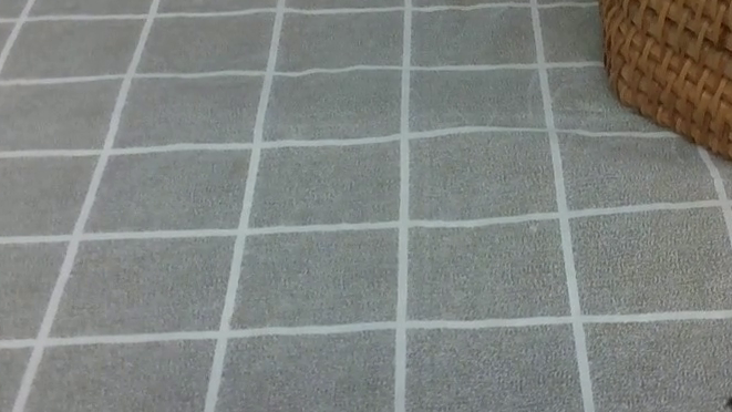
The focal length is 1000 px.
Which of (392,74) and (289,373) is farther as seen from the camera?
(392,74)

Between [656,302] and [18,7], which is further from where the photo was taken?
[18,7]

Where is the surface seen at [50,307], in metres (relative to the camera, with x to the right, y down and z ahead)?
(-0.090, 0.029, 0.298)

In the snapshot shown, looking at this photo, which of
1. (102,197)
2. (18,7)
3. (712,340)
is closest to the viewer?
(712,340)

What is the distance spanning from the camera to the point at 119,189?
33.4 centimetres

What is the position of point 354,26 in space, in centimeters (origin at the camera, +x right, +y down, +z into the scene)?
(-0.4, -7.0, 39.3)

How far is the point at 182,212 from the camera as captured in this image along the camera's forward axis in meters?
0.32

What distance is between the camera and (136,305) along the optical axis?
0.971 feet

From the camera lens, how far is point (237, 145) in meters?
0.35

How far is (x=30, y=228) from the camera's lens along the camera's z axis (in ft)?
1.06

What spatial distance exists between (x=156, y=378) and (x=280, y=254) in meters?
0.05

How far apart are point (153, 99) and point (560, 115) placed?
14.5 centimetres

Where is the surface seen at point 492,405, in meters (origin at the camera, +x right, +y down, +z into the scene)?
(0.033, 0.052, 0.258)

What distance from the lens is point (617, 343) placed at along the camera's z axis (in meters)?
0.27

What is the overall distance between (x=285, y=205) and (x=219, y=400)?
2.96 inches

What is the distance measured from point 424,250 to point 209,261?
0.06 m

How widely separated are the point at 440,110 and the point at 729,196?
0.10m

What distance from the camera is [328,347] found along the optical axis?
0.28m

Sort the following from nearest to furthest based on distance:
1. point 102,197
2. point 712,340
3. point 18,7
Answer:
point 712,340, point 102,197, point 18,7

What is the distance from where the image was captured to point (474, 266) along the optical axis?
0.966ft

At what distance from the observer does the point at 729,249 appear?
29.1cm

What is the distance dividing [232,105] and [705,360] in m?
0.19
